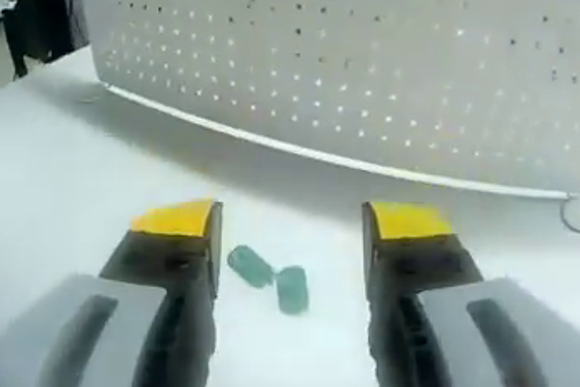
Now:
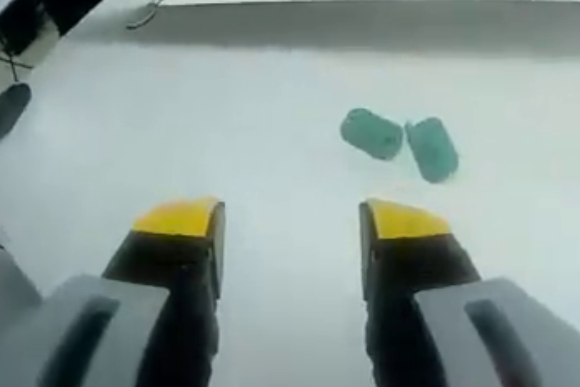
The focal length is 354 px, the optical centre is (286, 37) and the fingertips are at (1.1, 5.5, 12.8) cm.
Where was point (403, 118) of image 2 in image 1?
[275, 263]
